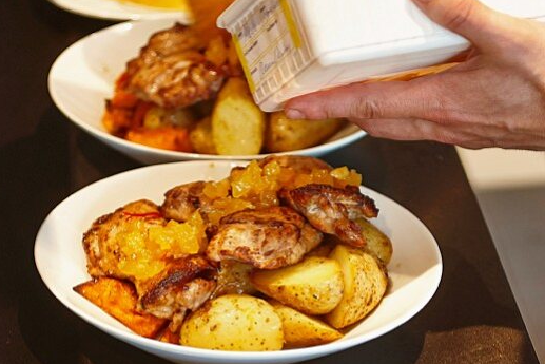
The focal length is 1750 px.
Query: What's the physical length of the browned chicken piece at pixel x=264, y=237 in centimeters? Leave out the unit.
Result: 6.0
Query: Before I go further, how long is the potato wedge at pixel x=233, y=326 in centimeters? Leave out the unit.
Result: 5.2
